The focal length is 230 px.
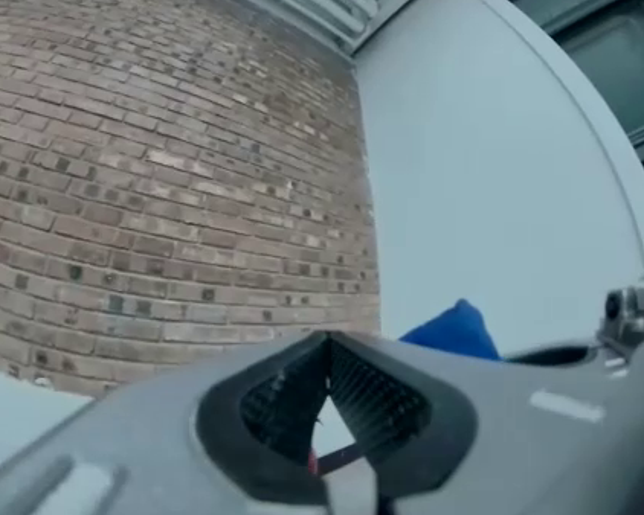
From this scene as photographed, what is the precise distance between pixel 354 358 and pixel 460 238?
0.923 meters

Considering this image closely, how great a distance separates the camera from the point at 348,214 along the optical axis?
1.063 m

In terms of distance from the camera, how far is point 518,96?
63.8cm

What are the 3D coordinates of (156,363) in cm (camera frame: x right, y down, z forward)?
(-43.3, 29.8, 52.1)

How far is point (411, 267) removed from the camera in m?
0.993

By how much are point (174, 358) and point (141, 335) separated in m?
0.108

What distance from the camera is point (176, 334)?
56.6 centimetres

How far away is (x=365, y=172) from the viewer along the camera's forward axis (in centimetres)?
120.8

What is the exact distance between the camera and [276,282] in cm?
78.5

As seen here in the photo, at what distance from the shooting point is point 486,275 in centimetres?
75.3

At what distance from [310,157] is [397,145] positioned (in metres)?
0.501

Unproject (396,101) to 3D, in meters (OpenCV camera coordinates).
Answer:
(0.448, -0.909, 1.127)

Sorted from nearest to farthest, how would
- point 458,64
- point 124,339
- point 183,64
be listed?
point 124,339
point 183,64
point 458,64

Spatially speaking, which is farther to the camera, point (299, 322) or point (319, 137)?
point (319, 137)

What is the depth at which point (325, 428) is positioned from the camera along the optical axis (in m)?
0.755

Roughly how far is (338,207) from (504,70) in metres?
1.028

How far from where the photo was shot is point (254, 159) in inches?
31.37

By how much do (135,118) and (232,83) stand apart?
45.1 centimetres

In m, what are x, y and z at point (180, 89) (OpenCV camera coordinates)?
(-0.536, -0.615, 0.631)

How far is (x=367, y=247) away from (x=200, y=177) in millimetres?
781

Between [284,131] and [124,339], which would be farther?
[284,131]

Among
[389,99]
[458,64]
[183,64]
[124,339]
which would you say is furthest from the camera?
[389,99]

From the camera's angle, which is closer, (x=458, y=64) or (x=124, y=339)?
(x=124, y=339)
